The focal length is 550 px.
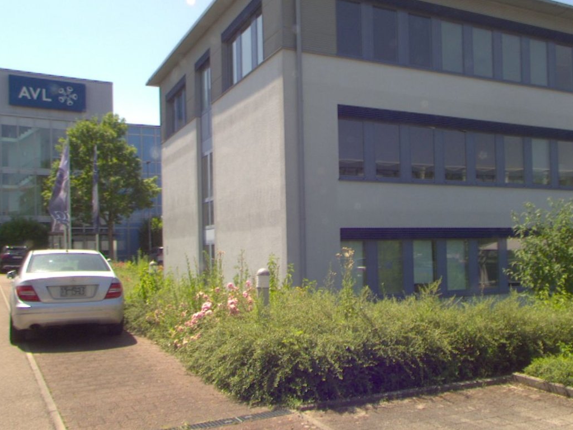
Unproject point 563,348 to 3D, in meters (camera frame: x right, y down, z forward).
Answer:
(3.29, 1.52, 6.53)

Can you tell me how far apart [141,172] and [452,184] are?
89.8 ft

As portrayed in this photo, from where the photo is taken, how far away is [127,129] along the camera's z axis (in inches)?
1523

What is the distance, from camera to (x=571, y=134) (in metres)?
19.0

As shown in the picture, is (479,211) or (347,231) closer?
(347,231)

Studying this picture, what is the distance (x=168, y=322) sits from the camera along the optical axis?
28.5 feet

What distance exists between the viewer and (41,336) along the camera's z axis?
360 inches

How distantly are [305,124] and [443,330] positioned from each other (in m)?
8.92

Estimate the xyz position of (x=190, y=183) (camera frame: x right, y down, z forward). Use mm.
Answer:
(-3830, -1209, 21921)

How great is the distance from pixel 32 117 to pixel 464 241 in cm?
3758

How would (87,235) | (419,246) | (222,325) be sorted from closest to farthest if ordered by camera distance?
(222,325), (419,246), (87,235)

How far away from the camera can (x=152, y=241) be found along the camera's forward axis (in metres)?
43.1

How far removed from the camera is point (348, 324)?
6427 mm

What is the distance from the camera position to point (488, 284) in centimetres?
1743

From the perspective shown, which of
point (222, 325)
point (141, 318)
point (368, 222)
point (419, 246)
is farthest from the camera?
point (419, 246)

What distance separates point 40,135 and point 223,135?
32.2m

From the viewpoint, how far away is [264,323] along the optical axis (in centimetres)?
597

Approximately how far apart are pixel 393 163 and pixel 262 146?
12.5 ft

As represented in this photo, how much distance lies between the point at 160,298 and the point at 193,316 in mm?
2189

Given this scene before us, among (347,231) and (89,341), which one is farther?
(347,231)

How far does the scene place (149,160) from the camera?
47.6 metres

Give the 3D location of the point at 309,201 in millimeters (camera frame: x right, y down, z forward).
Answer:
(577, -341, 14346)

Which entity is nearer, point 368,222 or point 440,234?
point 368,222
